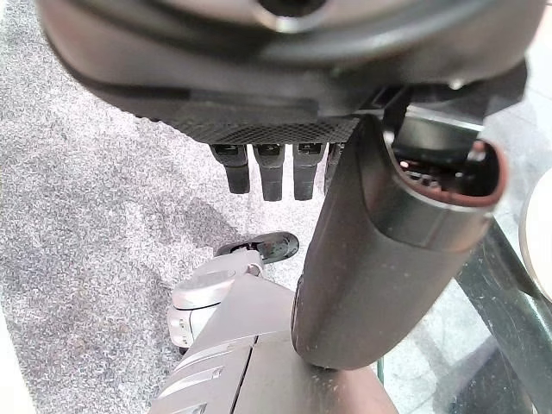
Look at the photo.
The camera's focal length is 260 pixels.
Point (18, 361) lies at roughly 0.49 metres from the camera.
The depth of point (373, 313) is 0.07 metres.
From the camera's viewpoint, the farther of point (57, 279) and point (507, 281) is point (57, 279).
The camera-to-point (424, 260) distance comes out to 0.06 metres.
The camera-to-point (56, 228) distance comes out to 0.52 metres.
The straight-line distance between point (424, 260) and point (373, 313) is 0.03 metres.
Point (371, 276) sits 0.07 metres from the camera.
